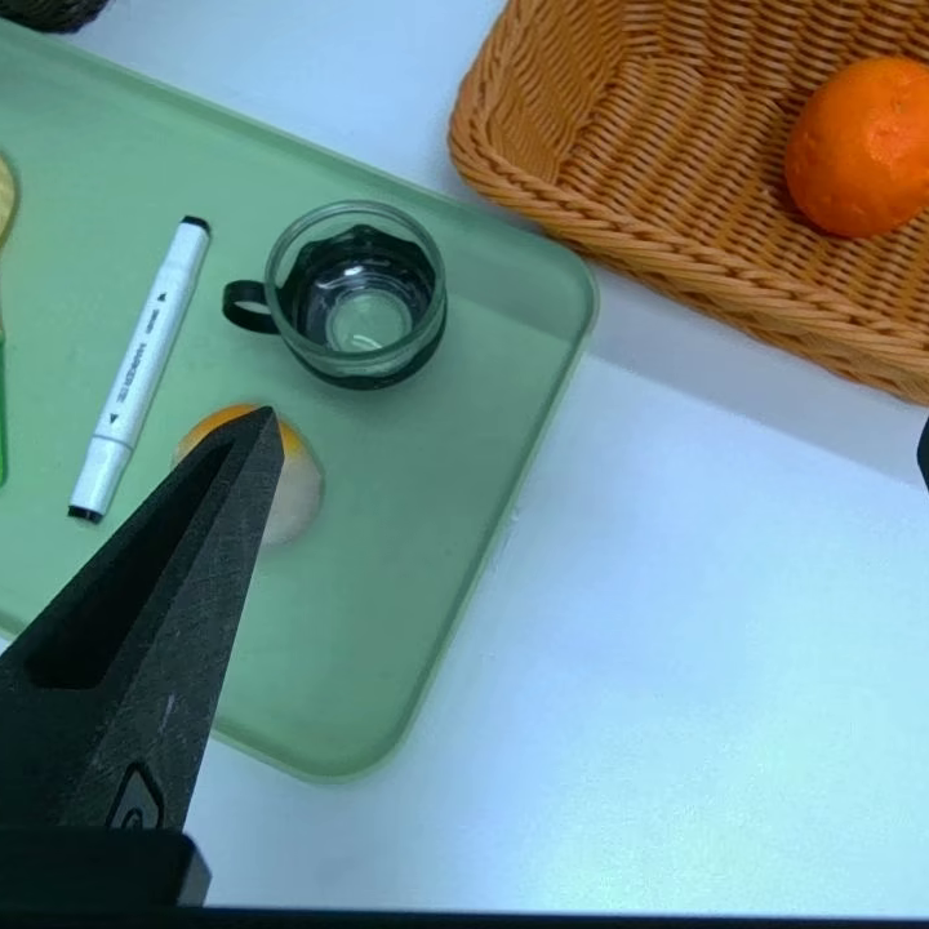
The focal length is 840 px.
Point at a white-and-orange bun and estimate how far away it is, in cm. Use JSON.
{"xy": [303, 498], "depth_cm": 35.5}
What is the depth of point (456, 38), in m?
0.460
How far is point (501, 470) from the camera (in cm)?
38.7
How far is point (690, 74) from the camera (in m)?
0.444
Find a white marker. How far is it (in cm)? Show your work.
Position in the image: (120, 423)
Edges: (83, 517), (199, 218)
Size in pixels = √((199 − 83)² + (517 − 218)²) = 321 px
Actual size ≈ 15.1 cm
Distance = focal length × actual size / size in pixels = 840 × 15.1 / 321 = 39.5 cm
